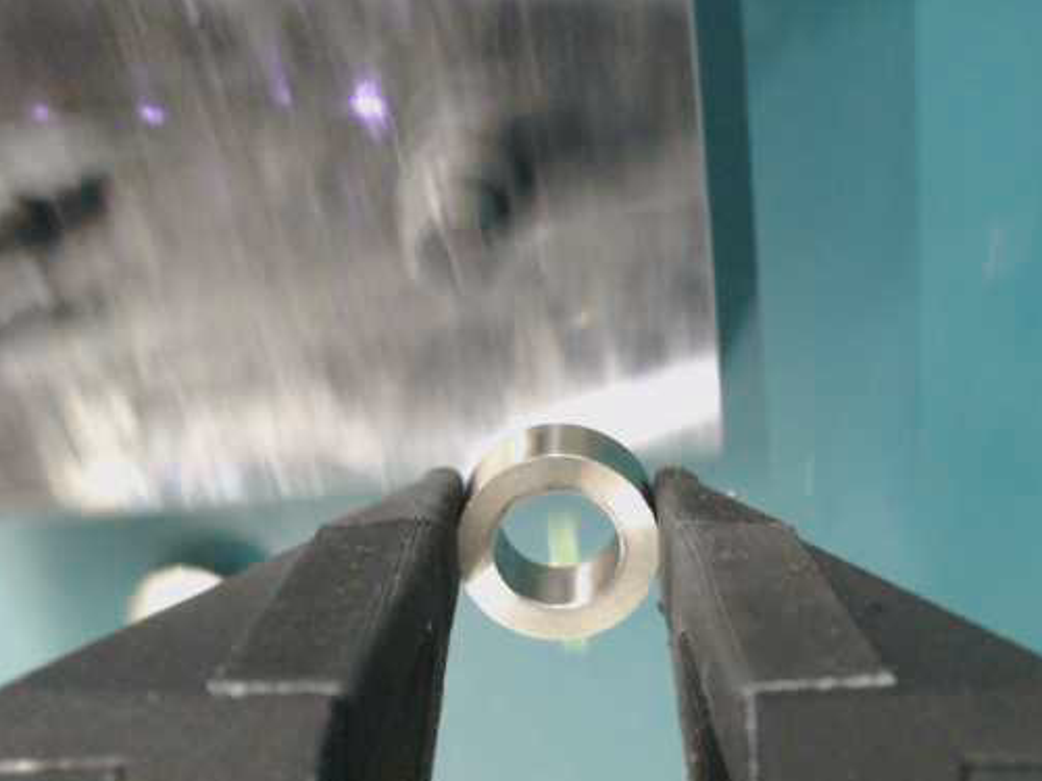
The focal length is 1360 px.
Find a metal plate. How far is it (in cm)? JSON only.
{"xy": [301, 228], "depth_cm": 21.5}
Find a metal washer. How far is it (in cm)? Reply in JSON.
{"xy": [547, 602], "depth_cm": 16.3}
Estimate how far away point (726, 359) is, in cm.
24.8
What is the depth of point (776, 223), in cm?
23.8
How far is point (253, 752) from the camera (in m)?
0.08
